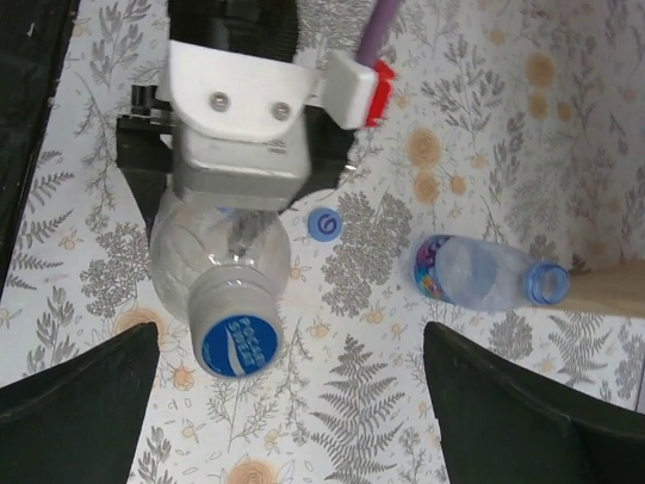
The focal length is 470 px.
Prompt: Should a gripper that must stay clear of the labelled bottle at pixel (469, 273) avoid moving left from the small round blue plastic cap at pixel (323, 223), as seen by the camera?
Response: No.

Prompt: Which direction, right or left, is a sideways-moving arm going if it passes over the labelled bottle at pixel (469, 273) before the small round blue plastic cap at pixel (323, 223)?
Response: Left.

